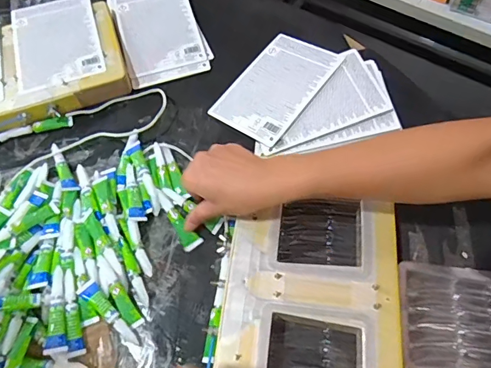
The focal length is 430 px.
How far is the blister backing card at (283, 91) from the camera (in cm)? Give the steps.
Edge pixels: (309, 43), (239, 132)
Real size ≈ 15.4 cm
Size in the image = √((309 − 239)² + (132 − 43)²) = 113 px
Depth = focal length × real size ÷ size in the image = 430 × 15.4 ÷ 113 = 58.6 cm
